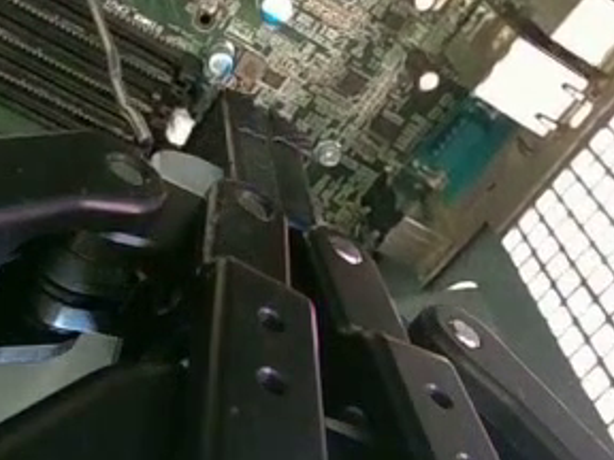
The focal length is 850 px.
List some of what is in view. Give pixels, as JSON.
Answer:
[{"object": "thin wire lever", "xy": [105, 37]}]

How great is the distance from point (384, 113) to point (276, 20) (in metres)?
0.044

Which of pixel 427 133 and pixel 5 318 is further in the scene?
pixel 427 133

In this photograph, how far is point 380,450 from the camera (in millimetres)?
91

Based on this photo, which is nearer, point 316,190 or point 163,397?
point 163,397

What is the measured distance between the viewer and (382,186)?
24.3 centimetres

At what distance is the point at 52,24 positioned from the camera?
20.8 cm

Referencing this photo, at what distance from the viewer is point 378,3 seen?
0.716 ft

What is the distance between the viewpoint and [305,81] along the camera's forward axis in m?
0.228

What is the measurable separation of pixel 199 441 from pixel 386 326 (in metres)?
0.044

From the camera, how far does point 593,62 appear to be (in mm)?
204

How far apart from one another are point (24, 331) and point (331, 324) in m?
0.039

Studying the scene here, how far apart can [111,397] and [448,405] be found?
3.8 centimetres

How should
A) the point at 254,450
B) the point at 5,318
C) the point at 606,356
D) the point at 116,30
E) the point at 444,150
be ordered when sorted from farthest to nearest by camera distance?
1. the point at 444,150
2. the point at 116,30
3. the point at 606,356
4. the point at 5,318
5. the point at 254,450

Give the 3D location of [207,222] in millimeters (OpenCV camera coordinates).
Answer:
(-13, -1, 111)

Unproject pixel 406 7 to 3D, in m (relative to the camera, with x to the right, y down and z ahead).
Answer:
(0.025, -0.057, 0.220)

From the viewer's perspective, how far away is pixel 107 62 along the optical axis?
8.46 inches

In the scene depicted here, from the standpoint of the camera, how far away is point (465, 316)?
12.7 cm
